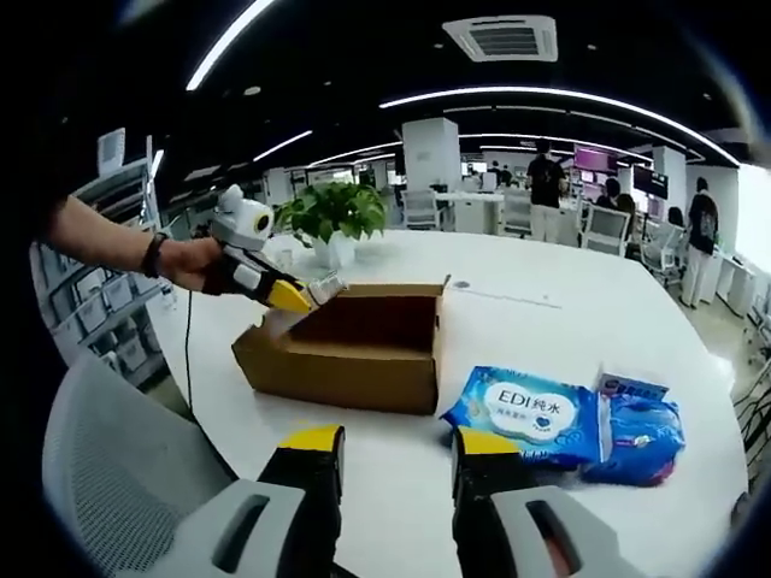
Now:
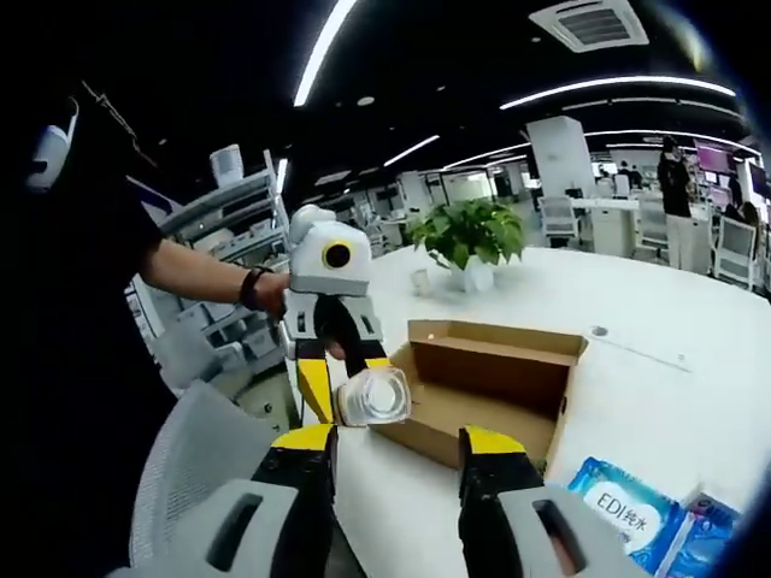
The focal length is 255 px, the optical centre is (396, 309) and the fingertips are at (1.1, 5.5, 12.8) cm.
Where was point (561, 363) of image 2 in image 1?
[428, 295]
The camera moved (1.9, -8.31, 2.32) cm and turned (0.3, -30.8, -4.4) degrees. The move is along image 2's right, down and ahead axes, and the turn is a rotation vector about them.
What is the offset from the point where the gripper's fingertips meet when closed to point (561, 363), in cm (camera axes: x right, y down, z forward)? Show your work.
Same point in image 1: (428, 295)
Lens distortion: too large to triangulate
Depth by eye ~ 28.9 cm
Right of the camera ~ 22.4 cm
Down from the camera ~ 7.2 cm
From the fingertips = (right, down, depth) - fingertips = (22.4, 7.2, 28.9) - (1.1, 5.5, 12.8) = (21.3, 1.7, 16.1) cm
Between the fingers? no
